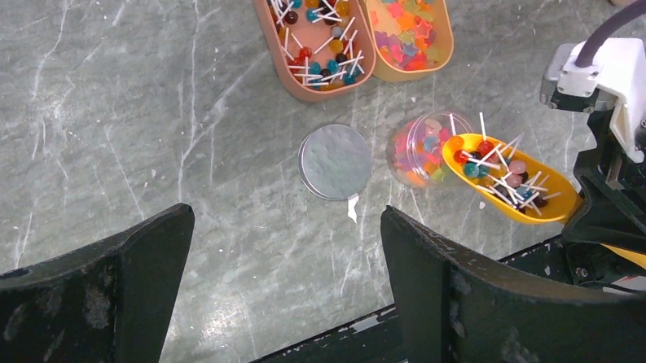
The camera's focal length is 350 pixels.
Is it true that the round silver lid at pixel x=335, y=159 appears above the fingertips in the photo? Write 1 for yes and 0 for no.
1
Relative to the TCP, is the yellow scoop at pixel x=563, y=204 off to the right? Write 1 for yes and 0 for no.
1
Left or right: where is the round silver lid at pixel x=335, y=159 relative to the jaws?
Right
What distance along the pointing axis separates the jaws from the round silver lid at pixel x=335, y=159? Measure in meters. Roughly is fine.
0.17 meters
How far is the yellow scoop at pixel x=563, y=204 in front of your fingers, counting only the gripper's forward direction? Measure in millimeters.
95 millimeters
